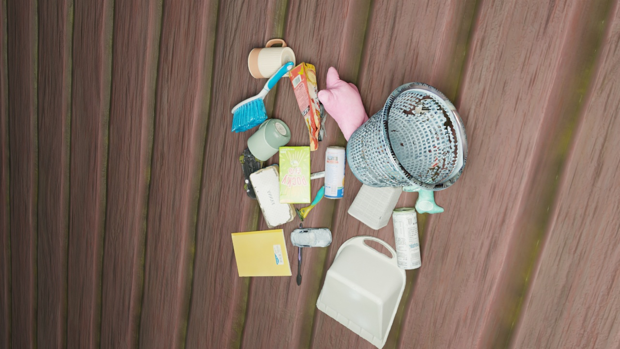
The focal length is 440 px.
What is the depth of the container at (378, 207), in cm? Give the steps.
Opposite edges: (393, 187), (374, 229)
Real size parallel to the image plane ≈ 11.6 cm
Apparent size = √((393 - 374)² + (229 - 187)²) = 46 px
Depth = focal length × real size / apparent size = 440 × 11.6 / 46 = 111.0 cm
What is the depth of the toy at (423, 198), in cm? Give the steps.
Opposite edges: (402, 187), (443, 211)
Real size parallel to the image plane ≈ 11.5 cm
Apparent size = √((443 - 402)² + (211 - 187)²) = 48 px
Depth = focal length × real size / apparent size = 440 × 11.5 / 48 = 105.4 cm
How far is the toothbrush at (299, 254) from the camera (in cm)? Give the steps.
Opposite edges: (300, 223), (298, 285)
Real size parallel to the image plane ≈ 18.4 cm
Apparent size = √((300 - 298)² + (285 - 223)²) = 62 px
Depth = focal length × real size / apparent size = 440 × 18.4 / 62 = 130.6 cm
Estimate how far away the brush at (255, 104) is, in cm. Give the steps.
Opposite edges: (232, 117), (294, 65)
Real size parallel to the image plane ≈ 22.7 cm
Apparent size = √((294 - 232)² + (117 - 65)²) = 81 px
Depth = focal length × real size / apparent size = 440 × 22.7 / 81 = 123.3 cm
